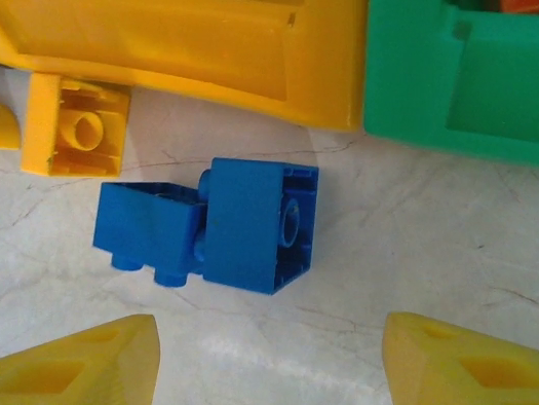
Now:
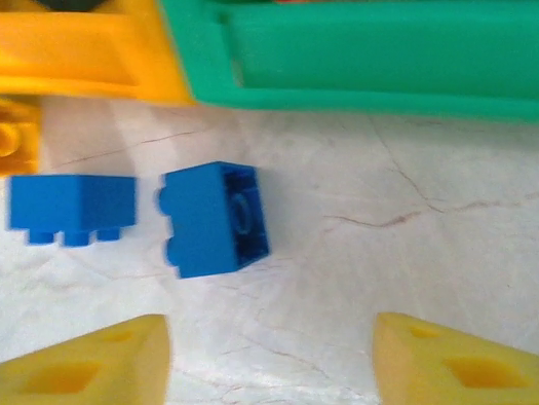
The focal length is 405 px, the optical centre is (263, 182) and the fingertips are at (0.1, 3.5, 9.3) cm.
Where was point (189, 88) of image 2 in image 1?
[360, 116]
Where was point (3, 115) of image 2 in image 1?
[88, 101]
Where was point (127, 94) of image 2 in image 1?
[266, 109]
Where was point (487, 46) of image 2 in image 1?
out of view
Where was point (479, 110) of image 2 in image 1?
out of view
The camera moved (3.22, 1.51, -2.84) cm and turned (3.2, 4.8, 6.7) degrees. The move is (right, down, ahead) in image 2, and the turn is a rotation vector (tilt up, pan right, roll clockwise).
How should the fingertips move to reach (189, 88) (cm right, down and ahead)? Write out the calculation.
In image 1: (360, 116)
Lens distortion: small
Without the rotation = (360, 116) rotated by (-3.2, -4.8, -6.7) degrees = (317, 131)
Parallax in x = 317 − 189 = 128 px
Pixels from centre = 317 − 263 = 54 px
Depth = (focal length × move right − pixels from centre × move ahead) / parallax = (405 × 3.22 − 54 × (-2.84)) / 128 = (1304.1 − (-153.36)) / 128 = 1457.46 / 128 = 11.4 cm
Right of the camera = (x − centre x) × depth / focal length = (189 − 263) × 11.4 / 405 = -2.1 cm
Down from the camera = (y − centre y) × depth / focal length = (88 − 182) × 11.4 / 405 = -2.6 cm
Offset = (right, down, depth) − fingertips = (-2.1, -2.6, 11.4) − (0.1, 3.5, 9.3) = (-2.2, -6.1, 2.1) cm
Between the fingers? no
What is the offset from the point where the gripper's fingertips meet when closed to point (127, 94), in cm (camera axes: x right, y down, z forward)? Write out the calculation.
In image 1: (266, 109)
Lens distortion: small
Without the rotation = (266, 109) rotated by (-3.2, -4.8, -6.7) degrees = (225, 134)
Parallax in x = 225 − 127 = 98 px
Pixels from centre = 225 − 263 = -38 px
Depth = (focal length × move right − pixels from centre × move ahead) / parallax = (405 × 3.22 − (-38) × (-2.84)) / 98 = (1304.1 − 107.92) / 98 = 1196.18 / 98 = 12.2 cm
Right of the camera = (x − centre x) × depth / focal length = (127 − 263) × 12.2 / 405 = -4.1 cm
Down from the camera = (y − centre y) × depth / focal length = (94 − 182) × 12.2 / 405 = -2.7 cm
Offset = (right, down, depth) − fingertips = (-4.1, -2.7, 12.2) − (0.1, 3.5, 9.3) = (-4.2, -6.2, 2.9) cm
Between the fingers? no
